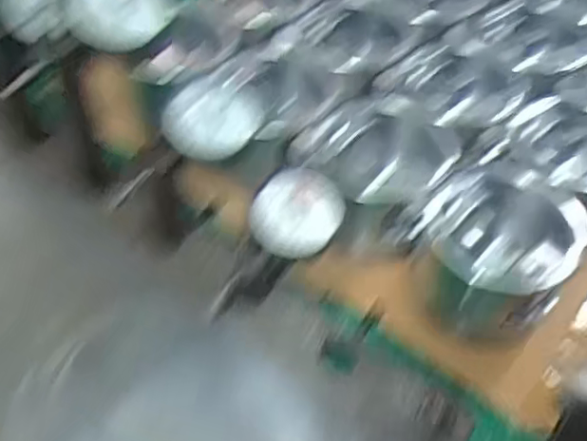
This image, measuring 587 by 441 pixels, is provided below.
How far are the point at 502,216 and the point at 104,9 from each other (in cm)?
34.0

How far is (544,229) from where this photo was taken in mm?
505

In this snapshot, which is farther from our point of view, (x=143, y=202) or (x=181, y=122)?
(x=143, y=202)

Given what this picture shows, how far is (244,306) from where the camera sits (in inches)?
14.00

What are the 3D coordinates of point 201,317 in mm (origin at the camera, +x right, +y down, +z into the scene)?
(-50, 53, 337)

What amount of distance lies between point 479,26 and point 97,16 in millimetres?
476

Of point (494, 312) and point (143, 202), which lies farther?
point (494, 312)

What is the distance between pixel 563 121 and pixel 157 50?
0.414 metres

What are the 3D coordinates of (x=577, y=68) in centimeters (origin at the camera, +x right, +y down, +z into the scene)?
(28.6, -15.2, 61.1)

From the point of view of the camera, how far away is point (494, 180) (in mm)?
490

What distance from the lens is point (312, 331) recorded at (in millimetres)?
355

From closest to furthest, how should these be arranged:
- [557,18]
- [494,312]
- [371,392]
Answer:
[371,392]
[494,312]
[557,18]

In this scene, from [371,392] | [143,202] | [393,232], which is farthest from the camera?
[393,232]

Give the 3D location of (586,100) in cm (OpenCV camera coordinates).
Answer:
(28.4, -11.7, 59.1)

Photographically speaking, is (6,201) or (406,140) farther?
(406,140)

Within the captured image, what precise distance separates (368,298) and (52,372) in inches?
10.96

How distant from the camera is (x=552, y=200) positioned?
0.492 metres

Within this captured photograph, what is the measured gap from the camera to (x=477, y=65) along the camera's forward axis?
25.13 inches

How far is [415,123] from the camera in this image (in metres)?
0.543

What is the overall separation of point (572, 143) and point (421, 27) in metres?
0.202

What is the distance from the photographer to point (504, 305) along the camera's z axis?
17.30 inches

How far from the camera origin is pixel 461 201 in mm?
483

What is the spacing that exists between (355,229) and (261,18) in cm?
30.3
